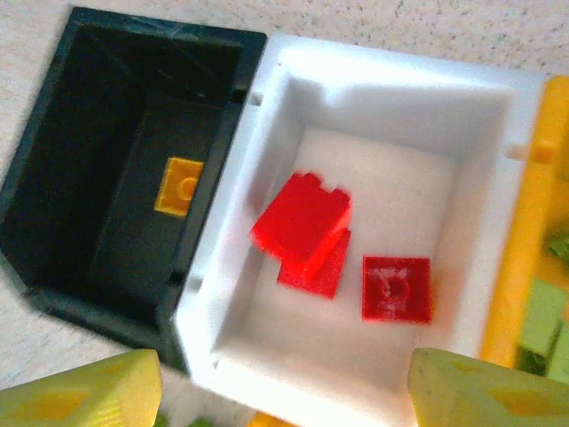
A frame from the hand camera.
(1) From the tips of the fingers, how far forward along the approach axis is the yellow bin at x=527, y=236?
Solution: 5.6 centimetres
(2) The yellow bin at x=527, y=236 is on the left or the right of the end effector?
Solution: right
